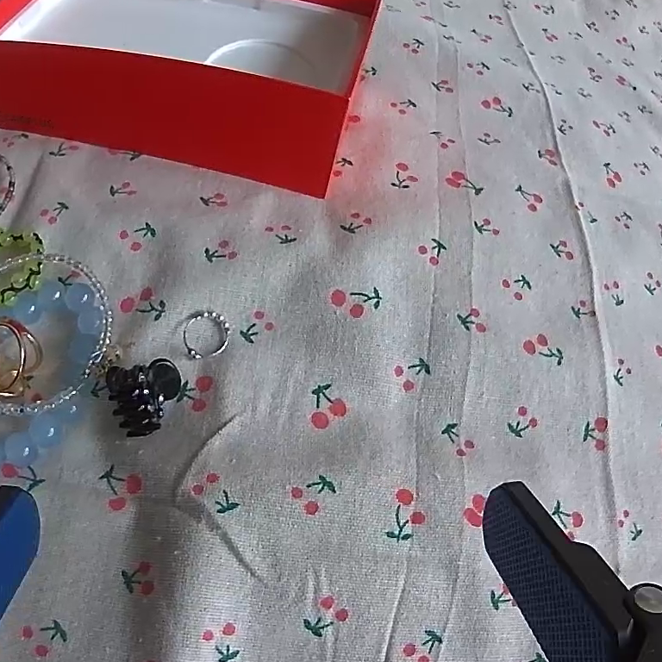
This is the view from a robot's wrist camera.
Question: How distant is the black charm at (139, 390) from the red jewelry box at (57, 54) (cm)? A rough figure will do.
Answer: About 14 cm apart.

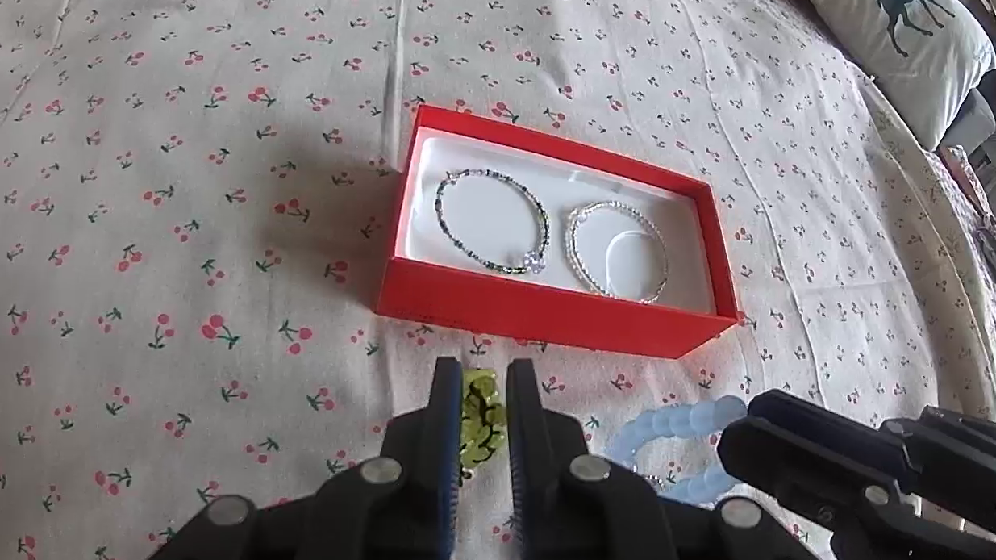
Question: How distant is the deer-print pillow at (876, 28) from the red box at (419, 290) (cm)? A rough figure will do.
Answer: About 87 cm apart.

